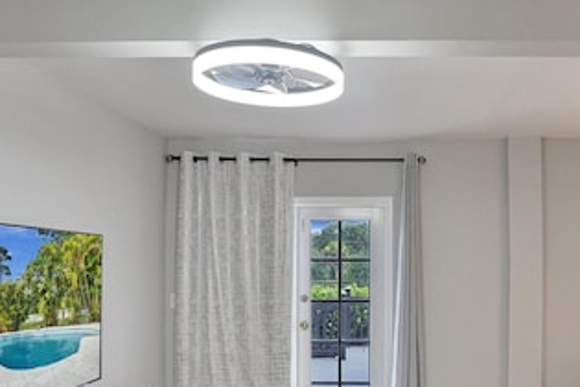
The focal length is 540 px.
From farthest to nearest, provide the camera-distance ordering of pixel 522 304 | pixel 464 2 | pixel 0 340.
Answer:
pixel 522 304 → pixel 0 340 → pixel 464 2

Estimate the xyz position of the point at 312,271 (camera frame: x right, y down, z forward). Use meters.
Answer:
(0.19, 0.64, 4.35)

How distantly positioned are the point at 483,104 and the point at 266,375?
2.56m

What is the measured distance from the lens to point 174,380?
4302 millimetres

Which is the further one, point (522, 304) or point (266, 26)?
point (522, 304)

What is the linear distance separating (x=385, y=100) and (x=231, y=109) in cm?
102

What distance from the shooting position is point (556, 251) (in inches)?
153

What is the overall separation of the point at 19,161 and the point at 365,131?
2162mm

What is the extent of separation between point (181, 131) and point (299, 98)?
91.4 inches

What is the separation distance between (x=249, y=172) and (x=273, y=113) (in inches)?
29.9

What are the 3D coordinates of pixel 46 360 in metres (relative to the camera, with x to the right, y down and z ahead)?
(-1.09, 0.78, 2.65)

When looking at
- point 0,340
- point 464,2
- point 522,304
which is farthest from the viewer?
point 522,304

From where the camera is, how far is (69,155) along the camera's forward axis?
11.1 feet

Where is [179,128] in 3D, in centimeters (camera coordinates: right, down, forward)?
(-77, -46, 428)

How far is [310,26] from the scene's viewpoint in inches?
79.8

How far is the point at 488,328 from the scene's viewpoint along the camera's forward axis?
12.9 feet

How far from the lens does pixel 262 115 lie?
3793mm

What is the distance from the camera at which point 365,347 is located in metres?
4.19

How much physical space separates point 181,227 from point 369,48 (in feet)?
8.88

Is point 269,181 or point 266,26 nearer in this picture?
point 266,26

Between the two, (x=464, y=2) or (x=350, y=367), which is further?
(x=350, y=367)

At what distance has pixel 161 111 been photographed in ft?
12.6

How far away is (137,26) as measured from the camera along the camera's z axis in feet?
7.07
